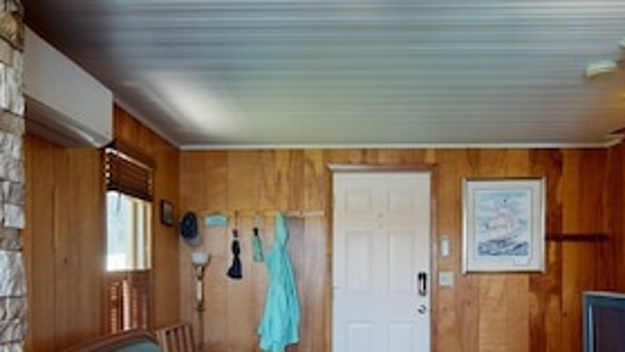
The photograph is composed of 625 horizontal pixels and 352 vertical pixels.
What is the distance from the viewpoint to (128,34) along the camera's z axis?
2.29 metres

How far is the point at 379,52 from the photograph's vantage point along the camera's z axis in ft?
8.18

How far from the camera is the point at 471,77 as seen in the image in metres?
2.83

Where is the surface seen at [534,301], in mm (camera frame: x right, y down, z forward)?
(1800, 1029, 4268)

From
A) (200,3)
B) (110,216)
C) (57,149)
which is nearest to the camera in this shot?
(200,3)

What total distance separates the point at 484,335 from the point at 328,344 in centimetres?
128

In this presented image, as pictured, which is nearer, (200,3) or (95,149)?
(200,3)

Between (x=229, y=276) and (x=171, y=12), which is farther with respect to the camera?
(x=229, y=276)

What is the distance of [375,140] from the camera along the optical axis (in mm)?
4280

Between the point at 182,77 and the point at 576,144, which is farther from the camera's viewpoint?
the point at 576,144

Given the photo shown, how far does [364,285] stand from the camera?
14.3 ft

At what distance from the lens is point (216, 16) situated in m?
2.12

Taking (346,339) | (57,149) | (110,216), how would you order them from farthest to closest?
(346,339) > (110,216) > (57,149)

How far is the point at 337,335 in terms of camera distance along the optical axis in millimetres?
4313

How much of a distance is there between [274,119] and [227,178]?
1.00 meters

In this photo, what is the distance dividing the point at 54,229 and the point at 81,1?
3.17 feet

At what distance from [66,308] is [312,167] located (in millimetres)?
2432

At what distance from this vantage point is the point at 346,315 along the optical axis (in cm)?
434

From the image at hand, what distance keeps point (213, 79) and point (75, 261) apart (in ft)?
3.69

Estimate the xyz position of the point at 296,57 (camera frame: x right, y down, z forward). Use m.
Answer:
(-0.07, -0.51, 2.56)

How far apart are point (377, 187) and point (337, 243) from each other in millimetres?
567

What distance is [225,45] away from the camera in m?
2.41

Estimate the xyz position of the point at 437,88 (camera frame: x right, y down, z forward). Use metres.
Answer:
(0.68, -0.44, 3.02)
